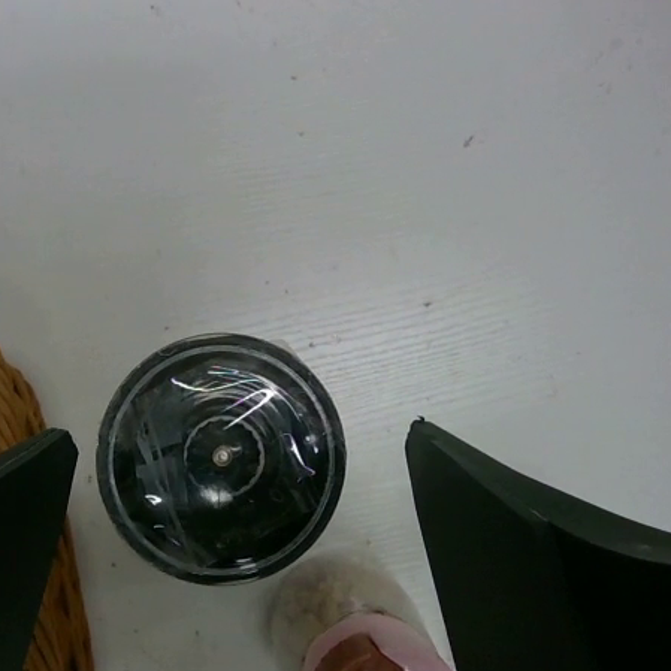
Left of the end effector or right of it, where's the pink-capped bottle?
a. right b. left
a
